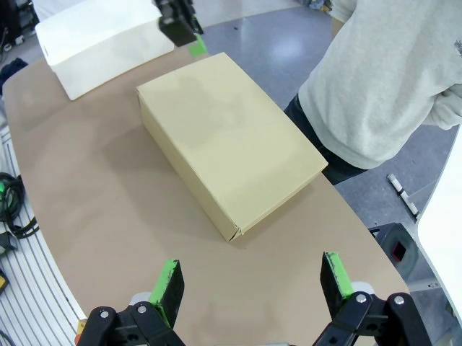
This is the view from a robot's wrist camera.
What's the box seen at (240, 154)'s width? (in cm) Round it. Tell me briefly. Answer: The span of the box seen at (240, 154) from edge to edge is 23cm.
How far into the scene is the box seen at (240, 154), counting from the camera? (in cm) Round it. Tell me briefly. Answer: The range from the camera to the box seen at (240, 154) is 44cm.
